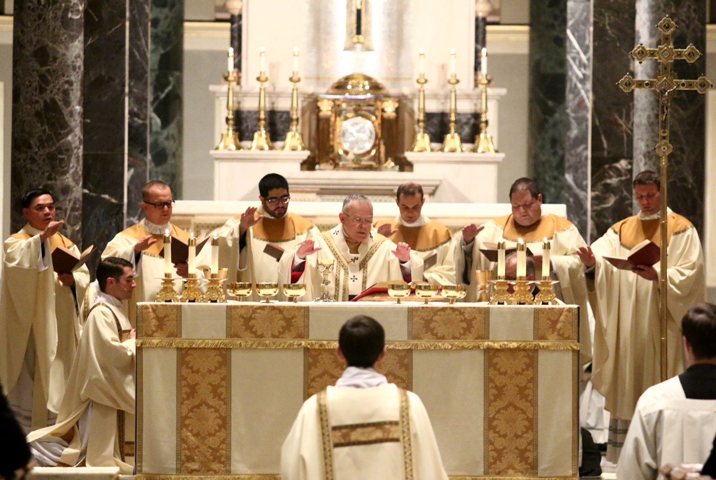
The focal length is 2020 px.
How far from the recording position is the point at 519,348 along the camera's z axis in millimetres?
10031

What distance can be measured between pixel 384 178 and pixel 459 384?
9089 mm

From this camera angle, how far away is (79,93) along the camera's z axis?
17.0 metres

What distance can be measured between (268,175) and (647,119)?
4.87 meters

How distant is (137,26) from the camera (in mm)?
20141

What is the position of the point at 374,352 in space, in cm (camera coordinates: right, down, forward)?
(6, 41, 744)

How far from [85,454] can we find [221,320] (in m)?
1.76

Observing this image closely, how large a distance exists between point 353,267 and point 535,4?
43.9 feet

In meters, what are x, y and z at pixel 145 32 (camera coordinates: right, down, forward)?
(-2.13, -2.09, 20.31)

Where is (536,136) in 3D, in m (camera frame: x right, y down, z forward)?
(2.23, -1.29, 25.19)

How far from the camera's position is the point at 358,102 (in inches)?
779

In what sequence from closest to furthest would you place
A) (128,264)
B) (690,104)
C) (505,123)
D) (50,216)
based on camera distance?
(128,264)
(50,216)
(690,104)
(505,123)

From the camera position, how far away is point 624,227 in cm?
1373

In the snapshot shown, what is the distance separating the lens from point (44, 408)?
1349 centimetres

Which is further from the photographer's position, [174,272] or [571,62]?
[571,62]

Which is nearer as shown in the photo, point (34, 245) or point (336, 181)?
point (34, 245)

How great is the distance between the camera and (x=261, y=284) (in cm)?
1069

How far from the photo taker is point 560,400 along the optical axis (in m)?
10.0

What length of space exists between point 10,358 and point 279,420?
13.2ft

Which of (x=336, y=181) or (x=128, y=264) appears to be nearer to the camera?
(x=128, y=264)

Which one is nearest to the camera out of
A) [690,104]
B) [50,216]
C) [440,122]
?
[50,216]

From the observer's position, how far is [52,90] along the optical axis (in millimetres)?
16687

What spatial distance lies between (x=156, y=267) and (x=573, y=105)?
8247 mm
